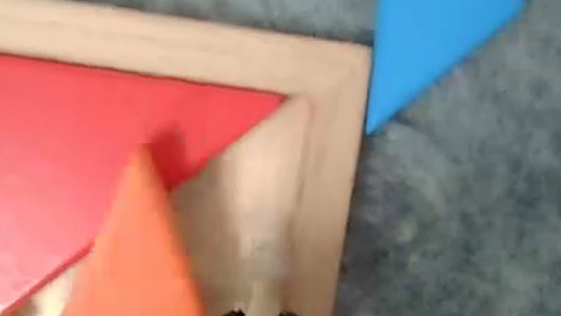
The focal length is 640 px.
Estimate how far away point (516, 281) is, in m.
0.128
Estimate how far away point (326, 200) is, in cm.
11.8
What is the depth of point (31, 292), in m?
0.122
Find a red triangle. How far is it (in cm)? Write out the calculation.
Location: (0, 152)
Edge pixels: (18, 302), (53, 62)
Size in pixels = sqrt((53 - 18)**2 + (302 - 62)**2) = 243 px
True size ~ 4.5 cm
Depth = focal length * true size / size in pixels = 640 * 4.5 / 243 = 11.9 cm
